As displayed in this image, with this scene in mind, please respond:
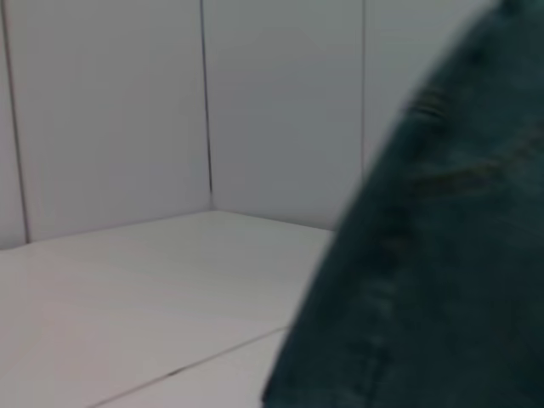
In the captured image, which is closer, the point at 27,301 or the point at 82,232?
the point at 27,301

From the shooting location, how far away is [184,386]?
387 mm

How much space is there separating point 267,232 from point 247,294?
29.8cm

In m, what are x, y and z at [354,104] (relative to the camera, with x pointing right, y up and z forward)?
(0.141, 0.163, 0.830)

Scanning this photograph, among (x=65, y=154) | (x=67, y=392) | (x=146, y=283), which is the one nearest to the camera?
(x=67, y=392)

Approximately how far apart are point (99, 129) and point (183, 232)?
0.238m

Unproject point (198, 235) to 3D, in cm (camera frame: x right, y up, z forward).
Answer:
(-11.5, -4.8, 88.1)

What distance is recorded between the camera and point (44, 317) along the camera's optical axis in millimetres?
545

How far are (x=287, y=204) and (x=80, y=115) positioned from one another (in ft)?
1.298

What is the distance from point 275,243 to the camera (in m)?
0.794

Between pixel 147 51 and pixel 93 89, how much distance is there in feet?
0.425

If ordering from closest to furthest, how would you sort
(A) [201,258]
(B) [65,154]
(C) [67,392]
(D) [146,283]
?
(C) [67,392]
(D) [146,283]
(A) [201,258]
(B) [65,154]

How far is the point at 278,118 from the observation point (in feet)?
3.093

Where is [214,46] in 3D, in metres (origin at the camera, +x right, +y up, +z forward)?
(-0.101, 0.317, 1.024)

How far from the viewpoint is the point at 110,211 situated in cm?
95.4

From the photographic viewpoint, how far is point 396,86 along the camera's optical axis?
30.57 inches

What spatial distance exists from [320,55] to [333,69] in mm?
37

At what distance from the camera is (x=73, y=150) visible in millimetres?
901

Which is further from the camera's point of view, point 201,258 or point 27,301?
point 201,258

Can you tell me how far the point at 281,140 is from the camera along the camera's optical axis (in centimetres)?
94.4

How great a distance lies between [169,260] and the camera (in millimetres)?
734

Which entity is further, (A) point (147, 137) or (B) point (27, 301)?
(A) point (147, 137)

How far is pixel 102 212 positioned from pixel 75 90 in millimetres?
218
